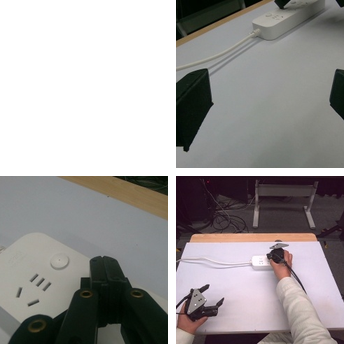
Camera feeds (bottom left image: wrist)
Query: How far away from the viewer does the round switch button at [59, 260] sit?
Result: 12.0 cm.
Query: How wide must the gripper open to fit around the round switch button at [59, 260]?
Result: 1.4 cm.
